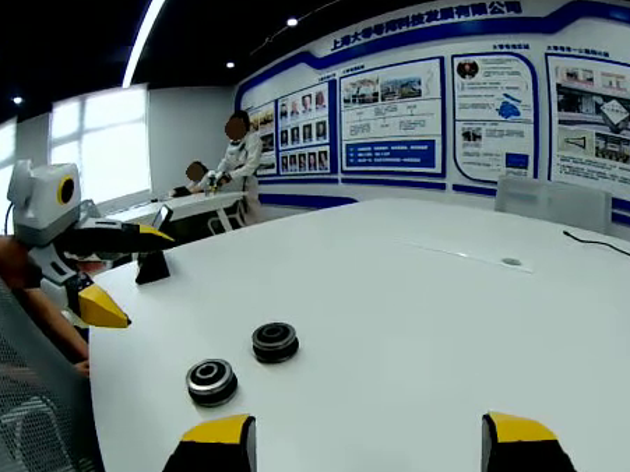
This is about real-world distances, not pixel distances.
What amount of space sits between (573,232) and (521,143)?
1.396m

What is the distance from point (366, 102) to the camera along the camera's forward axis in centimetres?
262.3

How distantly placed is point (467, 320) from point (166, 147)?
4585mm

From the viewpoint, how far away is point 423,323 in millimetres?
284

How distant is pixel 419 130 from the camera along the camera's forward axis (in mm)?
2286

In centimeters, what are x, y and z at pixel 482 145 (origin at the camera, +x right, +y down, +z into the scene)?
(122.0, -73.3, 190.8)

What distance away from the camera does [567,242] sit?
1.788ft

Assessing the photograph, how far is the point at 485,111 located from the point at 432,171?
2.264 ft

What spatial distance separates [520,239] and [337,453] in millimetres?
654

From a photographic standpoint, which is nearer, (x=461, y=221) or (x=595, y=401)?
(x=595, y=401)

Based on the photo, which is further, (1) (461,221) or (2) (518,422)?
(1) (461,221)

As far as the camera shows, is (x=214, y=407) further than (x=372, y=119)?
No

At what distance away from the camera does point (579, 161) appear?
53.42 inches

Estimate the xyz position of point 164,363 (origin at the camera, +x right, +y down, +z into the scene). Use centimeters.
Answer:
(-15.7, 11.8, 24.9)

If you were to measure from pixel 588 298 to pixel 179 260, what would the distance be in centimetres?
75.5

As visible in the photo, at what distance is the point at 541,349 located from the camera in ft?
0.664

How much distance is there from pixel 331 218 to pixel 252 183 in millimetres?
1882

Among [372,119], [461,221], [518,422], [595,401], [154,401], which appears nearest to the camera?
[518,422]

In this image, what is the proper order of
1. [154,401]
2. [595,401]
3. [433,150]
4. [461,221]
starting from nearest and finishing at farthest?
[595,401] → [154,401] → [461,221] → [433,150]

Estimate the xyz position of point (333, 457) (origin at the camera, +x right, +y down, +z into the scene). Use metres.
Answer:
(0.005, 0.132, 0.142)

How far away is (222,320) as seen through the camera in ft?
1.088

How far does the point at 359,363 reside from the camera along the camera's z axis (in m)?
0.232

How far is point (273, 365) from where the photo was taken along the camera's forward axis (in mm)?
243
